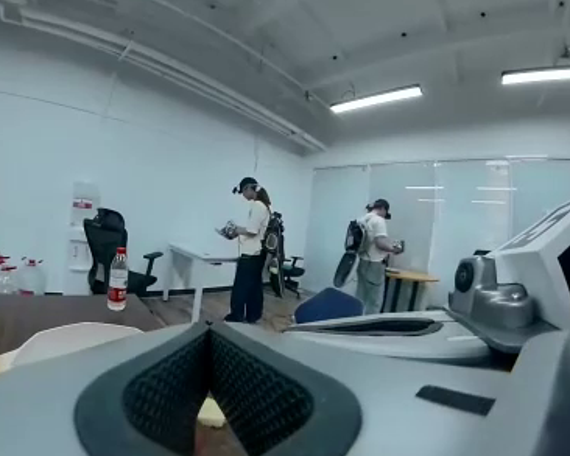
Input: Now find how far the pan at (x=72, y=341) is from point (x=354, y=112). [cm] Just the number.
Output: 586.8
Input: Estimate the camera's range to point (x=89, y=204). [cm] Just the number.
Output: 190.8
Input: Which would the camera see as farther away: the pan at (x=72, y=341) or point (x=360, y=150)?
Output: point (x=360, y=150)
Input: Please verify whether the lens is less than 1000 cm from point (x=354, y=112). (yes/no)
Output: Yes
